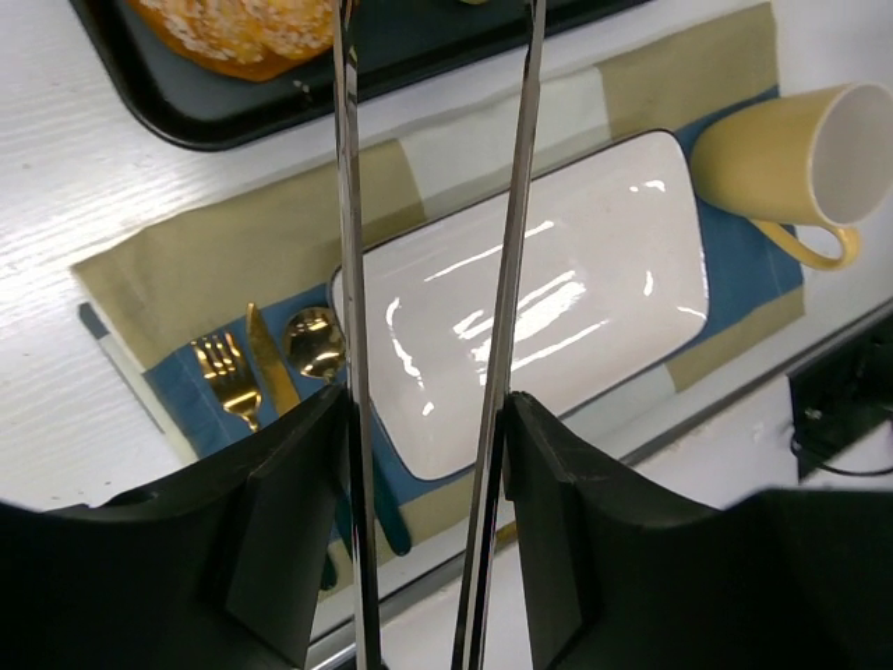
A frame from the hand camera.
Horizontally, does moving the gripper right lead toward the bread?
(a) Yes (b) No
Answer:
(b) No
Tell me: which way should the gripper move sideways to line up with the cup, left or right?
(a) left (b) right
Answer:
(b) right
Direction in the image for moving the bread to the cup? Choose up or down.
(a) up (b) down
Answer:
(b) down
